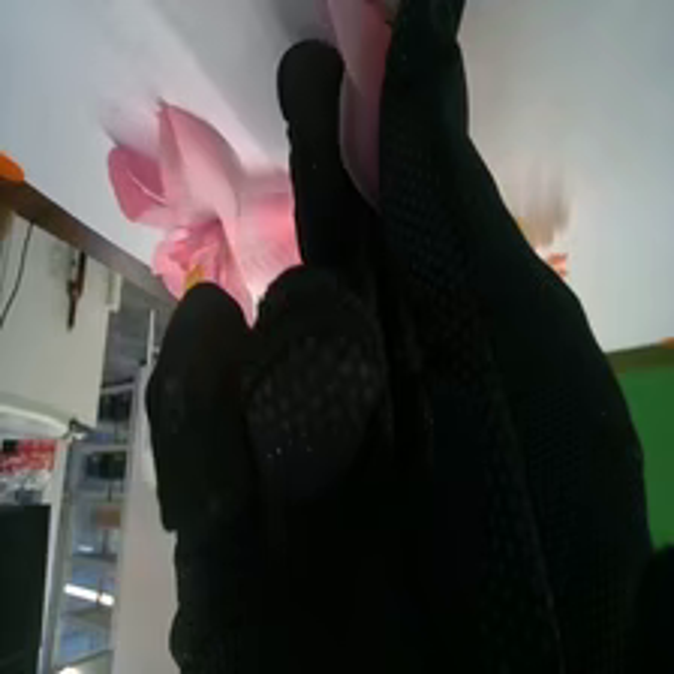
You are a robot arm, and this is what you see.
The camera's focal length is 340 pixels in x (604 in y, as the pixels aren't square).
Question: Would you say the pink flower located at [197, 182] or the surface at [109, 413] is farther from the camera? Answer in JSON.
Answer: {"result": "surface at [109, 413]"}

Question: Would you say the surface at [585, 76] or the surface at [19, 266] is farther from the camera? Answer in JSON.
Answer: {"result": "surface at [19, 266]"}

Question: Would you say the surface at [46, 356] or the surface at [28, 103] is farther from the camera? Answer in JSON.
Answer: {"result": "surface at [46, 356]"}

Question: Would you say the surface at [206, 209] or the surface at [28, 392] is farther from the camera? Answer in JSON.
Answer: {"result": "surface at [28, 392]"}

